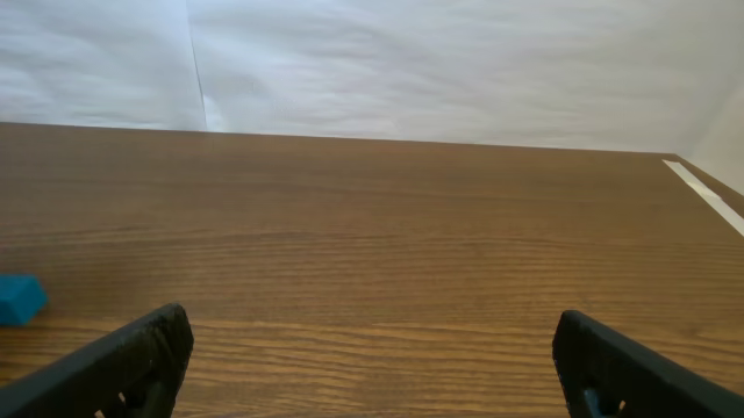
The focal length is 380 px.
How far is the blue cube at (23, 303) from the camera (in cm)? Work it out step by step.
Physical size ≈ 3.7 cm
Opposite edges: (23, 275), (23, 324)
Size in pixels = 324 − 275 = 49 px
Distance from the camera = focal length × physical size / size in pixels = 380 × 3.7 / 49 = 28.7 cm
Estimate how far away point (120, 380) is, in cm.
7.3
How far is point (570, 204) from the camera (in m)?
0.49
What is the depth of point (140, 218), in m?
0.41
